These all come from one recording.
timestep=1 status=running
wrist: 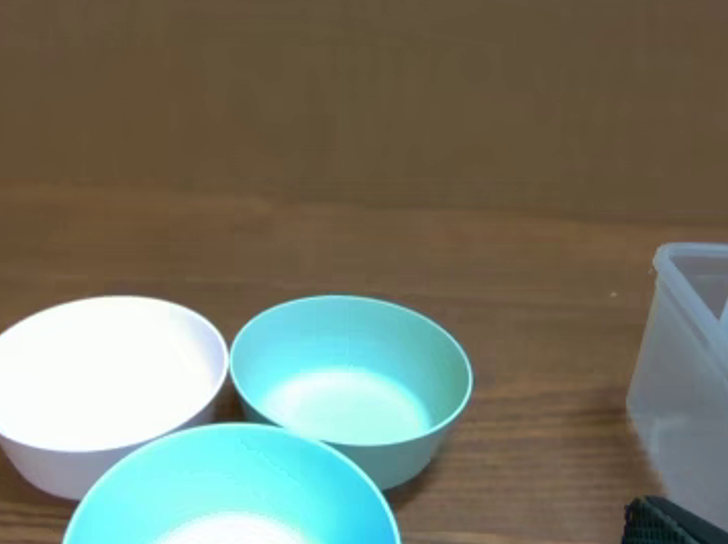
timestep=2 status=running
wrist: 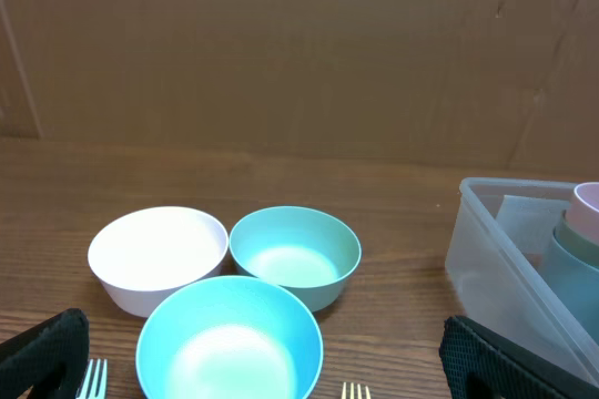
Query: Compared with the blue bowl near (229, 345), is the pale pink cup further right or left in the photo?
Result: right
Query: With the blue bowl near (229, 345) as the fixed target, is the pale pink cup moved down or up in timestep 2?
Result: down
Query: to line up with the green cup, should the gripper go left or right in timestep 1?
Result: right
